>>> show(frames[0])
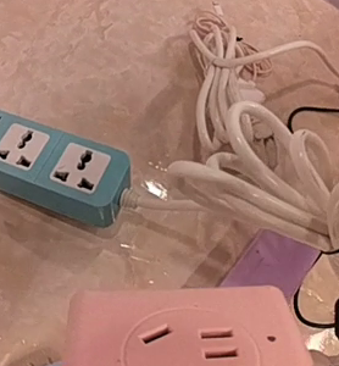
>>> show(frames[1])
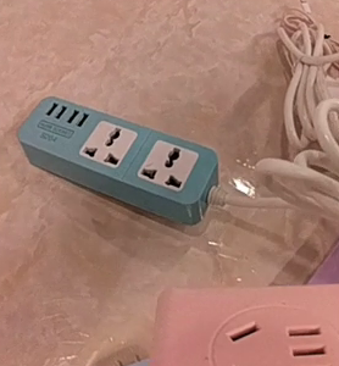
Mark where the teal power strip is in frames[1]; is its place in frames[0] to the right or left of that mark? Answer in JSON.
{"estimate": "left"}
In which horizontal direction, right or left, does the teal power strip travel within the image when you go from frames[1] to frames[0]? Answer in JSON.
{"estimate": "left"}
